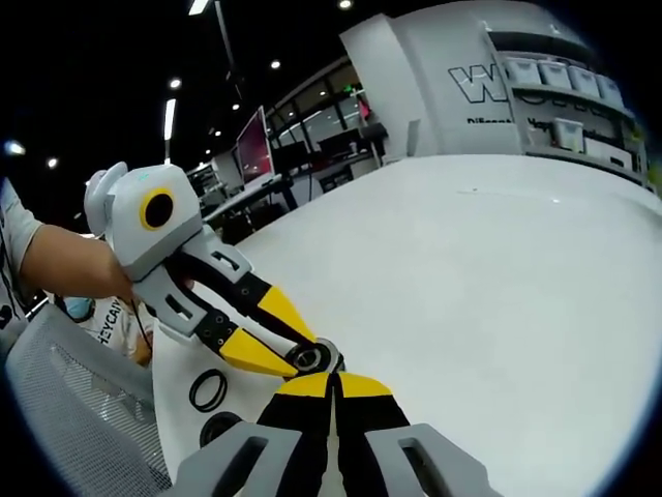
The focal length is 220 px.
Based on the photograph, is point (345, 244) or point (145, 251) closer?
point (145, 251)

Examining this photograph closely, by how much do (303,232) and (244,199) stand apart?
30.4cm

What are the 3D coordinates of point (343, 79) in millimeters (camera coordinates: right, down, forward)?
(171, -3052, 2684)

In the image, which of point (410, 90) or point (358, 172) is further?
point (358, 172)

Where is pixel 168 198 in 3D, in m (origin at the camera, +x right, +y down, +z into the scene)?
(-0.111, -0.043, 0.111)

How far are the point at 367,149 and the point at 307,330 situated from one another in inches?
105.60

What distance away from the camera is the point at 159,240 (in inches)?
4.48

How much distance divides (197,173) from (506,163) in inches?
220.95

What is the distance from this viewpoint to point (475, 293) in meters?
0.153

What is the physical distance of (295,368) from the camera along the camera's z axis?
0.128 m

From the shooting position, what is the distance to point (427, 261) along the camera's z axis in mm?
212

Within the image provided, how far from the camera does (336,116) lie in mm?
3261

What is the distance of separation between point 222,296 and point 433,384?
161 millimetres

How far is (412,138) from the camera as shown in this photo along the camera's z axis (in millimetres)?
1924

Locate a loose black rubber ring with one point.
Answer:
[208,390]

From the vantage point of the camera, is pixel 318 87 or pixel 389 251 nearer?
pixel 389 251

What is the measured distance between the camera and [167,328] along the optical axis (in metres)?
0.105

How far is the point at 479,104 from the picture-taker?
1.377m
